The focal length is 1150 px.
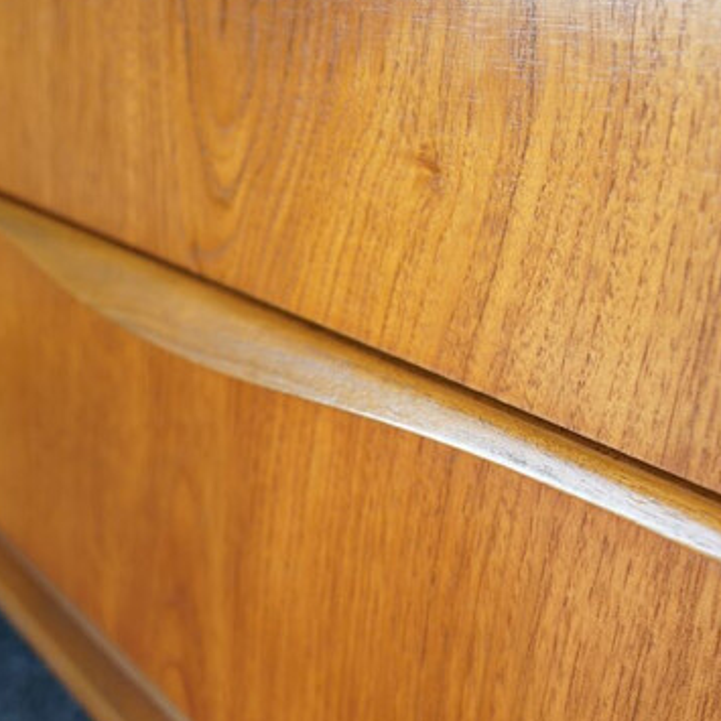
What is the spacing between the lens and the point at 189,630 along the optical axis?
43cm

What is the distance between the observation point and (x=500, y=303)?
0.88ft

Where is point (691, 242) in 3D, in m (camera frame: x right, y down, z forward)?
(0.06, -0.02, 0.23)

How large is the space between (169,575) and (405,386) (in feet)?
0.54

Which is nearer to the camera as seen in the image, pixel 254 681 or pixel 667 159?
pixel 667 159

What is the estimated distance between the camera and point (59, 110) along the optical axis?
43cm

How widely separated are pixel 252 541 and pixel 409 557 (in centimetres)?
8

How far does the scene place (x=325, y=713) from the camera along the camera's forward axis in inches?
14.4

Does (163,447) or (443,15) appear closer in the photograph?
(443,15)

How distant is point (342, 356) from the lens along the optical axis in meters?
0.33

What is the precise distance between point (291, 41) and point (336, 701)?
0.20m

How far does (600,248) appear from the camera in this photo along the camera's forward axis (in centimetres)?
24

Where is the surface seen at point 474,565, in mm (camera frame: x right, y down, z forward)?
(28, 51, 295)

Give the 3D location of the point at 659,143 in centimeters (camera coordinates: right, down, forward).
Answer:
(6, -4, 23)

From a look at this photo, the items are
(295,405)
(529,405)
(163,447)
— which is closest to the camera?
(529,405)

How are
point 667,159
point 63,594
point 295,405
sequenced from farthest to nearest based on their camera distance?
1. point 63,594
2. point 295,405
3. point 667,159

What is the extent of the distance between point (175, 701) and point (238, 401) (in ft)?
0.50

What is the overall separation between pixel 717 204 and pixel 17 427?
14.6 inches

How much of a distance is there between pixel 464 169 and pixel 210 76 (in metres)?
0.11

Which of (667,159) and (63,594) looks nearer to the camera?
(667,159)

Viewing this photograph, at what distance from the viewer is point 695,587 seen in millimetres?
246

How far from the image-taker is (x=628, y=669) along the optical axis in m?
0.26

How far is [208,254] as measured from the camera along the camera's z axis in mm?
367
